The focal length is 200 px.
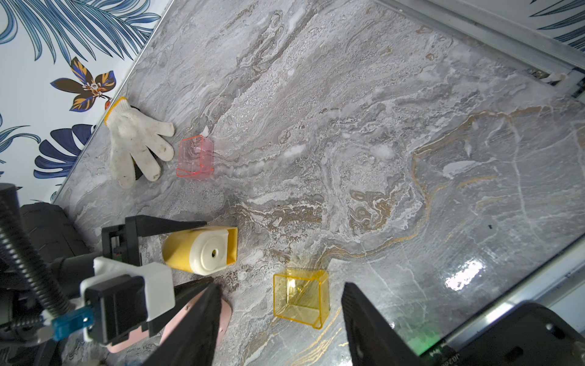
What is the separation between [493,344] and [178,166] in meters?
0.466

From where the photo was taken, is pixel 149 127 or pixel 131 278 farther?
pixel 149 127

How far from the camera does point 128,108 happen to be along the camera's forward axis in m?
0.443

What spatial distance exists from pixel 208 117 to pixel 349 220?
293 millimetres

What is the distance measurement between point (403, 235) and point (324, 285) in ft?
0.348

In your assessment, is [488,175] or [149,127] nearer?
[488,175]

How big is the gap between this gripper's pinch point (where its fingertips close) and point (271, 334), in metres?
0.223

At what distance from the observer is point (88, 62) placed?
510 mm

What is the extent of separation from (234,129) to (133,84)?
35.4 centimetres

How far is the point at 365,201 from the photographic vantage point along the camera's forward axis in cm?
24.3

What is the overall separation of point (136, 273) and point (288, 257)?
0.166 metres

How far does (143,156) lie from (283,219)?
12.12 inches

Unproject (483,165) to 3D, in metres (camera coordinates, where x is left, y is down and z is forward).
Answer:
(-0.199, -0.012, 0.202)

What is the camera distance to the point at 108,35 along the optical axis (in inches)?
19.87

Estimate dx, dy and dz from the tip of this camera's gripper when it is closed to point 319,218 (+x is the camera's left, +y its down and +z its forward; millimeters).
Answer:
(-45, -4, 168)

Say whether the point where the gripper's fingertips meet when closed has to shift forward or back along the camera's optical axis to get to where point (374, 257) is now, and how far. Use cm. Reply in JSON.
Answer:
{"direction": "forward", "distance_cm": 13.6}

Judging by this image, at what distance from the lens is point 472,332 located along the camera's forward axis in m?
0.189

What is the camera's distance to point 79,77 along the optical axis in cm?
51.4

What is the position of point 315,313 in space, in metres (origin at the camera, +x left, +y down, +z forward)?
(-0.039, 0.153, 0.249)

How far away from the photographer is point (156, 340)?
0.351 meters

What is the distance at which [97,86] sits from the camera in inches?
21.61

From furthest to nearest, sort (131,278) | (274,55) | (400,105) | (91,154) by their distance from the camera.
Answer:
(91,154) → (274,55) → (400,105) → (131,278)

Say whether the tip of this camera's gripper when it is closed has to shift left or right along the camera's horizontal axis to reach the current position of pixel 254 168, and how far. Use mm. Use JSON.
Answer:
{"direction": "left", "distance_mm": 45}

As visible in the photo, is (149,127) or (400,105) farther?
(149,127)

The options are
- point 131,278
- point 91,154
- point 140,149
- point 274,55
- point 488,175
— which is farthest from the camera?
point 91,154

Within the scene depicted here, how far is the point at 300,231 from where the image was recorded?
272mm

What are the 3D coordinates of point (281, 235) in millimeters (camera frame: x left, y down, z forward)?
(3, 71, 282)
